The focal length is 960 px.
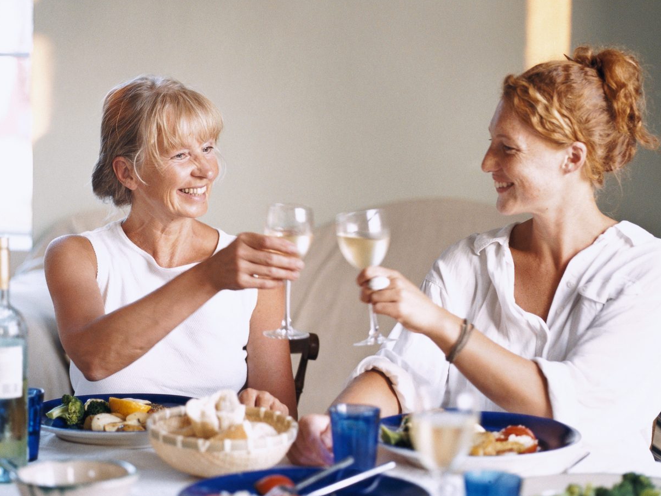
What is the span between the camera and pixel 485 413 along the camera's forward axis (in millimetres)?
1402

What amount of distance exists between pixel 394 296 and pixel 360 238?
0.11 meters

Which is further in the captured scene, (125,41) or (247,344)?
(125,41)

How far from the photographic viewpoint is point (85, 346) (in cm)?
172

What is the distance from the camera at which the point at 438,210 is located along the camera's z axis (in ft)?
11.6

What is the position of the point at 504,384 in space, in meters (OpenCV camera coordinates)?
(0.27, 0.21, 1.51)

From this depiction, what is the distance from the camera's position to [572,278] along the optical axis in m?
1.77

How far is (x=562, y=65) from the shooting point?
1.79m

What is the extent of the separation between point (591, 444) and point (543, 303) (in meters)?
0.34

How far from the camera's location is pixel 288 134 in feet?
12.5

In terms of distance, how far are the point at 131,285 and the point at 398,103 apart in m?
1.91

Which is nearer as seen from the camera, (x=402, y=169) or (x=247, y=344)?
(x=247, y=344)

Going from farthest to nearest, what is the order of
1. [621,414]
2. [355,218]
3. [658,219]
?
[658,219] → [621,414] → [355,218]

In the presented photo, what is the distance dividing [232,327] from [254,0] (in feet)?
6.94

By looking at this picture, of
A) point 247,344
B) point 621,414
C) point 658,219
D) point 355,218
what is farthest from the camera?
point 658,219

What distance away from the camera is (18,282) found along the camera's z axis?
11.2 ft

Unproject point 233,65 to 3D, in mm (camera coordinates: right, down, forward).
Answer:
(-384, -726, 3839)

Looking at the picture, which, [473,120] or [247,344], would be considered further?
[473,120]

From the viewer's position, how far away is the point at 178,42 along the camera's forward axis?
3889 mm

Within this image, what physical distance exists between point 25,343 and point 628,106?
3.96 ft

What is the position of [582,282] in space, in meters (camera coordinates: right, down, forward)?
(0.46, 0.06, 1.76)

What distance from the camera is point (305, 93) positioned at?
12.4ft

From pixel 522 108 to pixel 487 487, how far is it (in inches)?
41.5
